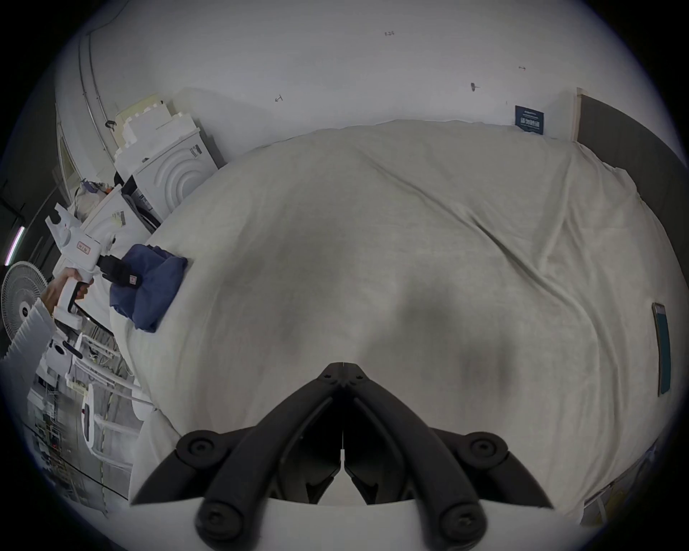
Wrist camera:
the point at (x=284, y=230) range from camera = 32.0 cm
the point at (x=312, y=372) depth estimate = 17.6 cm
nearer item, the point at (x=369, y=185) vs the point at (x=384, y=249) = the point at (x=384, y=249)
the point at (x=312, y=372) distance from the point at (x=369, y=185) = 31.5 cm
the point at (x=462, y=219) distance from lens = 23.9 cm
